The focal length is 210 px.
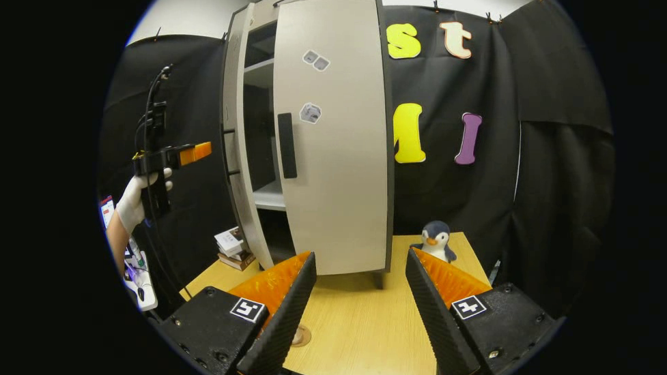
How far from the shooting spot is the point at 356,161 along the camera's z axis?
0.439 metres

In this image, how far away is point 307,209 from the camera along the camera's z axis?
19.12 inches

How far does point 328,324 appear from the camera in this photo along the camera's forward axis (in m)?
0.464

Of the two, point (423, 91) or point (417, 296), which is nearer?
point (417, 296)

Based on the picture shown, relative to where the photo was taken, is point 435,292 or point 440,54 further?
point 440,54

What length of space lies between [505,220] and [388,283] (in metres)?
0.864

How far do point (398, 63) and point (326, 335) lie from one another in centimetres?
123.7

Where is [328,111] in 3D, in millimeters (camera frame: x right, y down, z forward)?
(-14, -180, 407)

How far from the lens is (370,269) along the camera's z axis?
0.532 m

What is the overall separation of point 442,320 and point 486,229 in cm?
121.7

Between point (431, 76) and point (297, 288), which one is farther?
point (431, 76)

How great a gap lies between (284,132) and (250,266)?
2.215ft

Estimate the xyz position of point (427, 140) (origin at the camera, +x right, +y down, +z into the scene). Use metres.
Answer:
(0.430, -0.251, 0.867)

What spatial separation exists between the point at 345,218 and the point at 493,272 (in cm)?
125.8

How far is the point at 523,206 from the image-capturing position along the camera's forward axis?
2.416 feet

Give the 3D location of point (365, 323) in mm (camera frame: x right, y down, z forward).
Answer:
(77, 443, 453)

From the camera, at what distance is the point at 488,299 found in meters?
0.059

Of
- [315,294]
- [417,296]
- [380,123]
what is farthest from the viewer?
[315,294]

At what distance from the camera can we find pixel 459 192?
2.989ft

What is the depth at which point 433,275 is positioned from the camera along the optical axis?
4.07 inches

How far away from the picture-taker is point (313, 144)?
1.420ft

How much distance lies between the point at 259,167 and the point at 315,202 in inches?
15.91

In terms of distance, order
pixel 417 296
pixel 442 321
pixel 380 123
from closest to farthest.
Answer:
pixel 442 321, pixel 417 296, pixel 380 123
